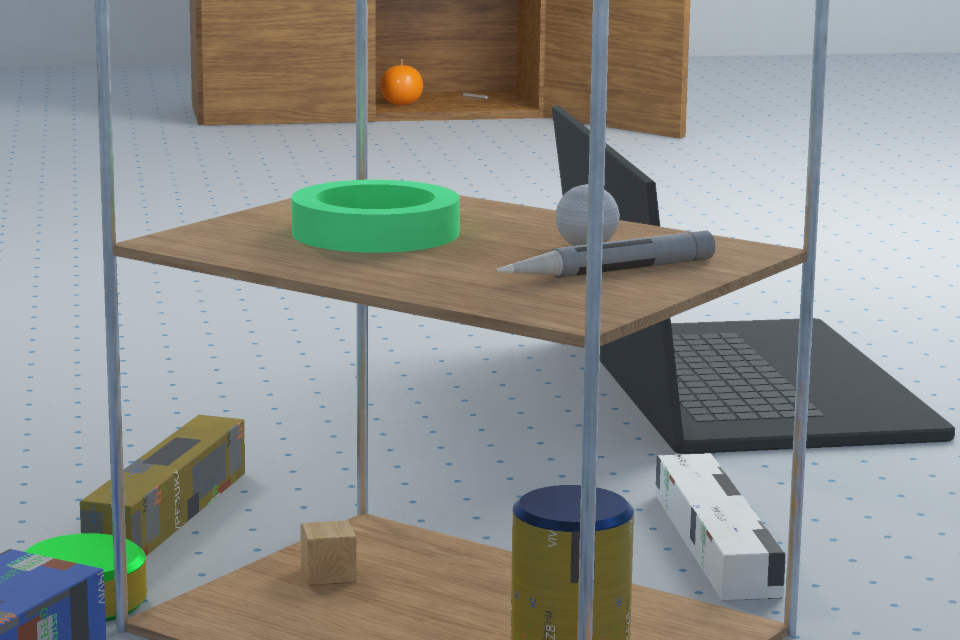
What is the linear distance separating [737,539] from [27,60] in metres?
2.497

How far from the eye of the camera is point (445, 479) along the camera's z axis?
1.732 m

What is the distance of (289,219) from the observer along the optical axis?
1445 millimetres

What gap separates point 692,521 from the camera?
157.8 centimetres

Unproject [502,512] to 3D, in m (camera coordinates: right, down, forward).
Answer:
(0.017, 0.145, 1.661)

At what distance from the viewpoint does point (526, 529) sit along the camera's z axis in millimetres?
1322

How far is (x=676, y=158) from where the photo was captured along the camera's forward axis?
302.4cm

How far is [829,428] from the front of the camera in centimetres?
183.0

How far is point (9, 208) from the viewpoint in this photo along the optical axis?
8.755 ft

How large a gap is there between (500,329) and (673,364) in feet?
1.917

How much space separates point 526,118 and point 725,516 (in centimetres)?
181.1

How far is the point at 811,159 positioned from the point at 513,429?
56.2cm

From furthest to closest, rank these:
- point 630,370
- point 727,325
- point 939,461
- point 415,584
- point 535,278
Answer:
point 727,325
point 630,370
point 939,461
point 415,584
point 535,278

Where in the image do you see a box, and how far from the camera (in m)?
(720, 528), 1.538 m

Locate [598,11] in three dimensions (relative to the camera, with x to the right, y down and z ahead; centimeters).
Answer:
(6.1, -15.8, 112.6)

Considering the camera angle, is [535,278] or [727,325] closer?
[535,278]

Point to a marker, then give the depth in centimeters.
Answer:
(620,255), 131.0 centimeters

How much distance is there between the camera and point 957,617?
58.08 inches

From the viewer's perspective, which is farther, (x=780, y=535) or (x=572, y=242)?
(x=780, y=535)
